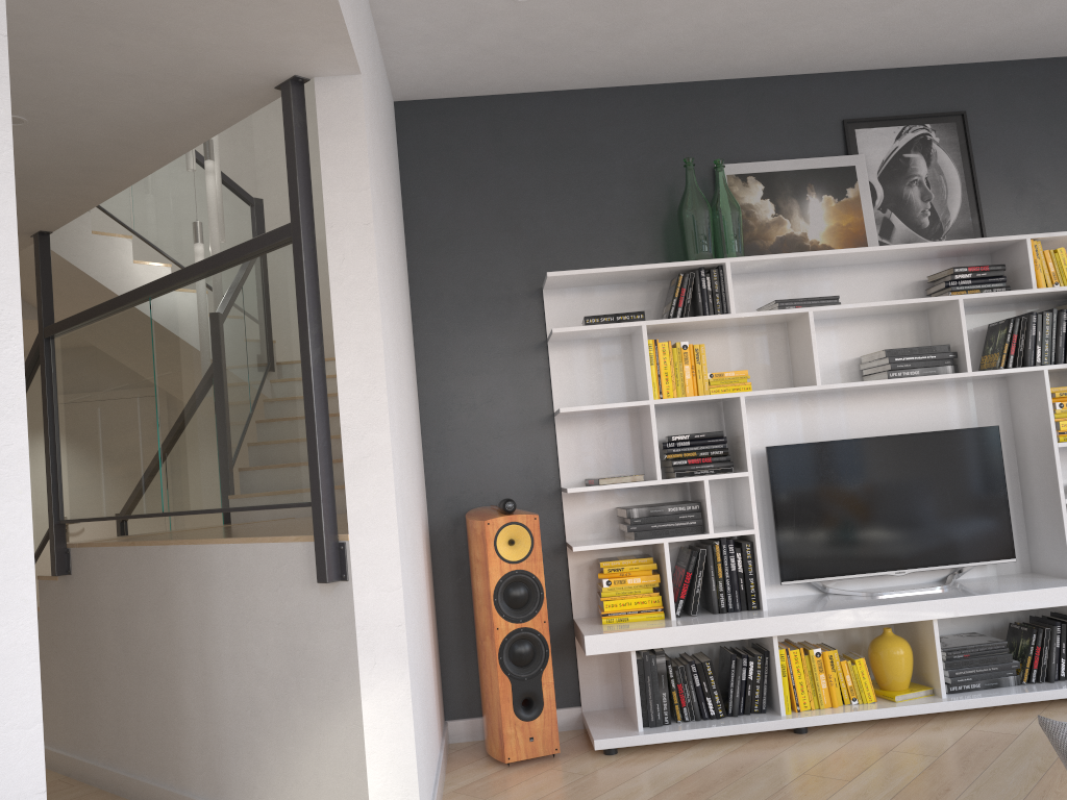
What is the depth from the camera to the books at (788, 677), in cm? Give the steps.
Edges: (781, 641), (795, 712)
Physical span across the view: about 31.2 cm
Apparent span = sqrt((795 - 781)^2 + (712 - 641)^2) = 72 px
Focal length: about 920 px
Depth = focal length * physical span / apparent span = 920 * 31.2 / 72 = 398.7 cm
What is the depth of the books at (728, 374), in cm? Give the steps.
Edges: (708, 375), (748, 373)
Physical span across the view: about 18.1 cm
Apparent span = sqrt((748 - 708)^2 + (375 - 373)^2) = 40 px
Depth = focal length * physical span / apparent span = 920 * 18.1 / 40 = 416.3 cm
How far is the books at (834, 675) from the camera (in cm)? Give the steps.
Edges: (822, 643), (838, 705)
Physical span across the view: about 27.9 cm
Apparent span = sqrt((838 - 822)^2 + (705 - 643)^2) = 64 px
Depth = focal length * physical span / apparent span = 920 * 27.9 / 64 = 401.1 cm
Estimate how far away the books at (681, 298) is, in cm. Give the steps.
Edges: (687, 272), (677, 317)
Physical span across the view: about 21.0 cm
Apparent span = sqrt((687 - 677)^2 + (317 - 272)^2) = 46 px
Depth = focal length * physical span / apparent span = 920 * 21.0 / 46 = 420.0 cm
